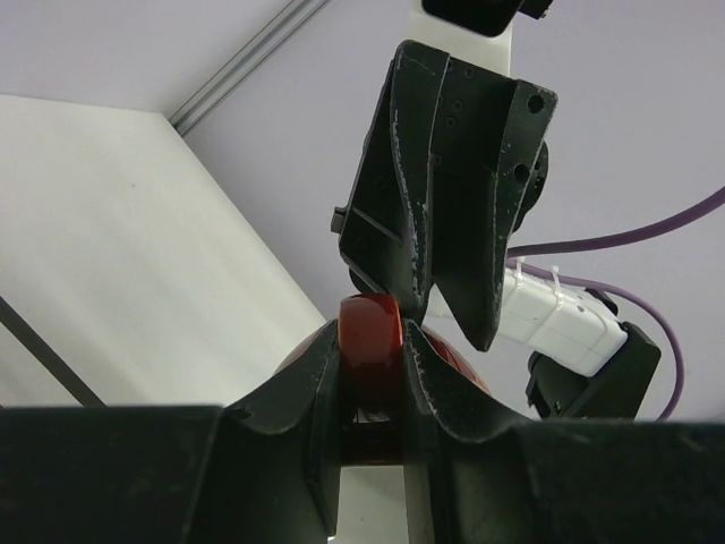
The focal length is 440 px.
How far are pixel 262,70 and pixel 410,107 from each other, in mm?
652 mm.
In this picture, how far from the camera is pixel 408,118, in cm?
17.9 cm.
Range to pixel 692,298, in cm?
73.7 cm.
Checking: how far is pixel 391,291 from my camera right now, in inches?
6.9 in.
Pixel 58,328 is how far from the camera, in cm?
35.1 cm.
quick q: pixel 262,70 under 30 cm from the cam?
No.
